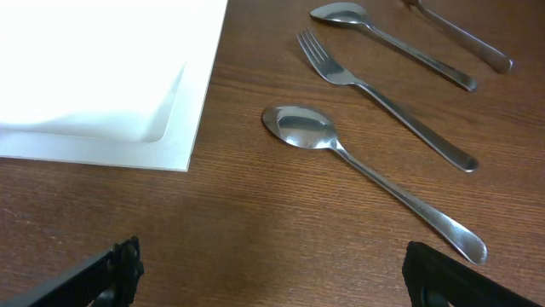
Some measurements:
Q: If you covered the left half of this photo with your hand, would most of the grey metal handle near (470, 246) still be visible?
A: yes
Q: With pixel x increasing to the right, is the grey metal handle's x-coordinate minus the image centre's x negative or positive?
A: positive
